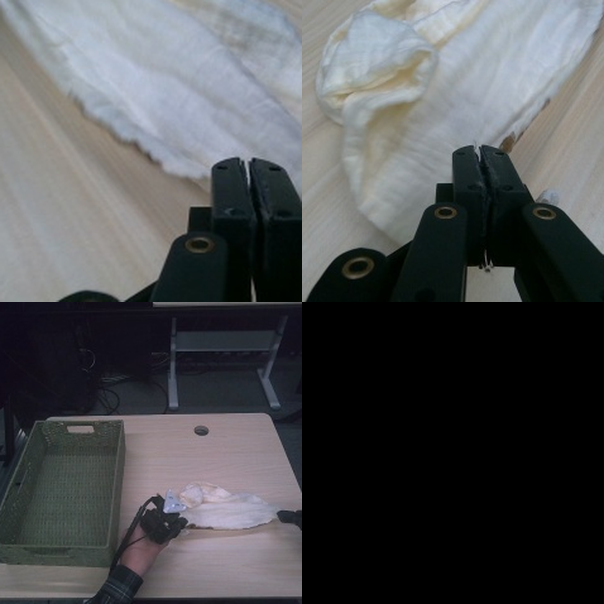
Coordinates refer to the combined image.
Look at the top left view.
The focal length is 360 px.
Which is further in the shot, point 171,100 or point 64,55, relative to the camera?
point 64,55

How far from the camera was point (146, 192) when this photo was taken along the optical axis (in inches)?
6.22

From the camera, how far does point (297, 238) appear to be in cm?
6.9

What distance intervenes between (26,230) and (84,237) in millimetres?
26

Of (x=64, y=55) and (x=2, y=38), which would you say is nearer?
(x=64, y=55)

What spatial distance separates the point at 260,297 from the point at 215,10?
6.19 inches

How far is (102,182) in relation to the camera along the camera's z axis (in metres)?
0.165

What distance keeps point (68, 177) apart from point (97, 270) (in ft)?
0.151

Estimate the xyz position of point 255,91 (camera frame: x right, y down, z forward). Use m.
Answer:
(0.047, -0.027, 0.157)

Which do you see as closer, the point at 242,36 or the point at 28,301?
the point at 28,301

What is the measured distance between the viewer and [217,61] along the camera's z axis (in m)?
0.168

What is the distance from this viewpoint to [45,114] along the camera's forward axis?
19.4 centimetres

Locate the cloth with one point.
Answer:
(191, 87)

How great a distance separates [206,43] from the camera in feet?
0.576

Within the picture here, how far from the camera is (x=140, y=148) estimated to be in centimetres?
17.1

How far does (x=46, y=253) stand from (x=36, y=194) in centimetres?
2.9

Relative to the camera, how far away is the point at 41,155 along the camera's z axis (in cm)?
18.0

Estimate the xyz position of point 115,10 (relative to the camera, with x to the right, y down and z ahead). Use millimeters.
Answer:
(-19, -80, 212)
